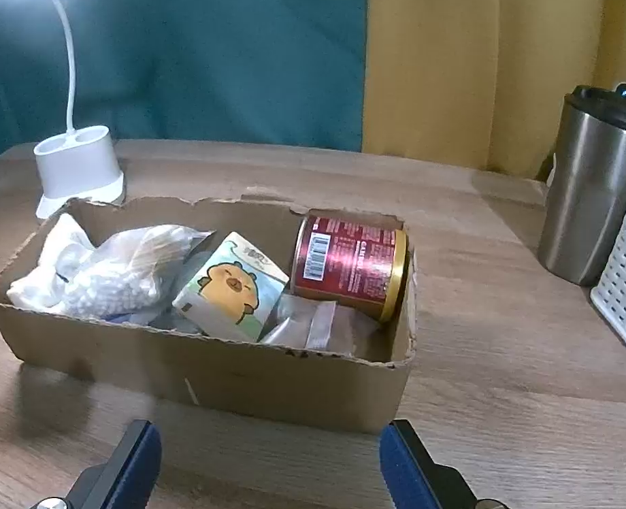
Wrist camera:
Question: how far is it point (390, 265) to point (333, 109)
Report lengths in cm. Tell me briefly.
Answer: The distance from point (390, 265) to point (333, 109) is 33.8 centimeters.

Question: distance from camera to point (156, 202) in cm? Tell me briefly.
Answer: Point (156, 202) sits 28.9 centimeters from the camera.

Question: How far off is point (390, 265) from whoever took this picture in cm? Tell me briefly.
Answer: Point (390, 265) has a depth from the camera of 23.2 centimeters.

Question: Which is farther out, point (168, 314) or point (333, 109)? Tell me briefly.
Answer: In this photo, of point (168, 314) and point (333, 109), the more distant one is point (333, 109).

Question: For the log: distance between point (168, 314) and point (575, 108) in cm? Tell me briefly.
Answer: Measured in 3D, the distance from point (168, 314) to point (575, 108) is 33.0 centimeters.

Question: From this vantage point, how far off is point (575, 108) in cm? Tell me briefly.
Answer: Looking through the camera, point (575, 108) is about 27.0 centimeters away.

Question: How far away from the viewer does point (191, 414) sit in cm? Tell me briefly.
Answer: The camera sees point (191, 414) at a depth of 22.4 centimeters.

Question: Report the depth value at point (207, 5). Report lengths in cm. Tell me briefly.
Answer: The depth of point (207, 5) is 43.4 centimeters.

